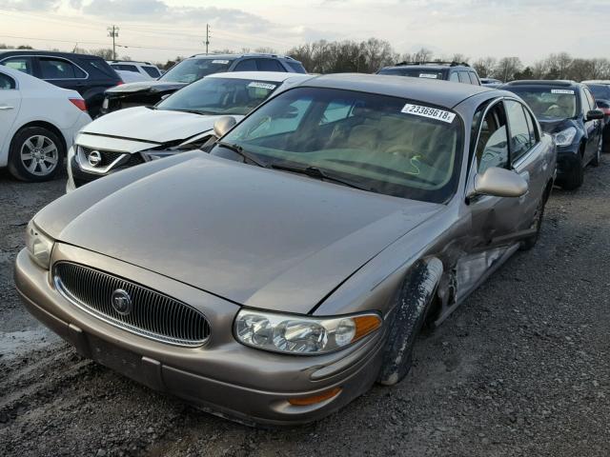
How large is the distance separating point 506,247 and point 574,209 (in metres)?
3.67

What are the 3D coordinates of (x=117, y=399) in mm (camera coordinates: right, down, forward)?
(-922, 842, 2775)

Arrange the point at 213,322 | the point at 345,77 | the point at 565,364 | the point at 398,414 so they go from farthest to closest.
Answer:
the point at 345,77 → the point at 565,364 → the point at 398,414 → the point at 213,322

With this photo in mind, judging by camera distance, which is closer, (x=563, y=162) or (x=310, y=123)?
(x=310, y=123)

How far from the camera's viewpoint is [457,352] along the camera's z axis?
3.53m

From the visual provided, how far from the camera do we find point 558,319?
4.11m

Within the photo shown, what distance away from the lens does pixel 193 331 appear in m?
2.30

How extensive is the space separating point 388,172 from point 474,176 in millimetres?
531

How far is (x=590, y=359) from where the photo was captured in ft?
11.6

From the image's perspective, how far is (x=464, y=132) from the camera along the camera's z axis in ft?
11.6

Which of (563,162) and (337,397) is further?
(563,162)

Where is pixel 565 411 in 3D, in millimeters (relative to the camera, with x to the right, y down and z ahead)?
(1372, 966, 2969)

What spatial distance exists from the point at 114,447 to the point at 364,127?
7.70 ft

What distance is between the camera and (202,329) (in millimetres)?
2289

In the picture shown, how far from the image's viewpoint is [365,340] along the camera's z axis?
93.7 inches

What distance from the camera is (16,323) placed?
351 cm

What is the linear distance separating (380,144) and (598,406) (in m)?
1.92

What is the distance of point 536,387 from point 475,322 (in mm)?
840

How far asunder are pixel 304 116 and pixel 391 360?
1.94 metres

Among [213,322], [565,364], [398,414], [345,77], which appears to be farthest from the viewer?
[345,77]

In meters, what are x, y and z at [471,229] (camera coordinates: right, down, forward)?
(1.00, 0.01, 3.39)

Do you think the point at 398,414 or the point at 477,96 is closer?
the point at 398,414

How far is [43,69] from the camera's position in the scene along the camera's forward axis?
9656 millimetres
